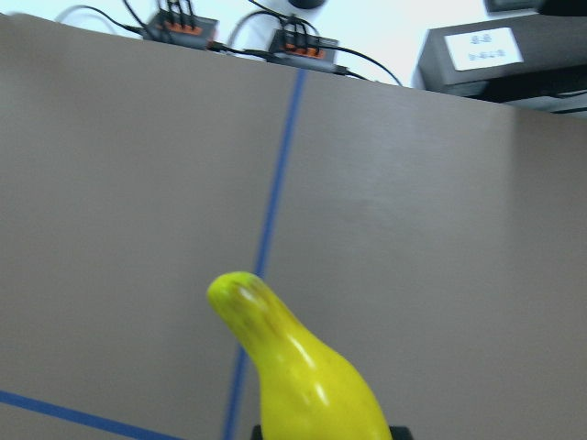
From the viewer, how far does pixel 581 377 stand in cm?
39.2

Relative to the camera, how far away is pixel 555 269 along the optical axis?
0.415m

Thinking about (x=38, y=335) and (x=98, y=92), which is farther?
(x=98, y=92)

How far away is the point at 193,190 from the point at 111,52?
18.3cm

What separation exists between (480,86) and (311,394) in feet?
1.530

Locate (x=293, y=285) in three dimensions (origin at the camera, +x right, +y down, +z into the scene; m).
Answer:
(-0.001, 0.065, 0.408)

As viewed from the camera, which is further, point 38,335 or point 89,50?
point 89,50

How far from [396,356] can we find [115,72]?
40.9 cm

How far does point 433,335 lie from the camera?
39.9cm

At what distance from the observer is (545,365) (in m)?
0.395

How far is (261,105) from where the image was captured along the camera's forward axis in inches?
17.66

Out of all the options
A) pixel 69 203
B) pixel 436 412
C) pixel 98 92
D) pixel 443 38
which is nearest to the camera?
pixel 436 412

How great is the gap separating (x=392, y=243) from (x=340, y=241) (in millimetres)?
51

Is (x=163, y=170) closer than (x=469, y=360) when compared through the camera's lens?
No

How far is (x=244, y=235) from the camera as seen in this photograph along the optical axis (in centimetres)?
41.8

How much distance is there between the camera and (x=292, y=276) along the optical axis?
0.410 m

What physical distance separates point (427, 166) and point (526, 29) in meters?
0.221

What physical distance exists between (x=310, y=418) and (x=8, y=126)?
46.8 centimetres

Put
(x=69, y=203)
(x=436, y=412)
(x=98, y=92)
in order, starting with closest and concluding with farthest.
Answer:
(x=436, y=412), (x=69, y=203), (x=98, y=92)

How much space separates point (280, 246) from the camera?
0.416 m

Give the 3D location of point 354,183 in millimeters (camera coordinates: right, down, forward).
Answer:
(62, -35, 432)

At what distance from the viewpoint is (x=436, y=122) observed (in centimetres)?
44.8

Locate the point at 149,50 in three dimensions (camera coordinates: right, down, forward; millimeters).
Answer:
(-157, -183, 460)
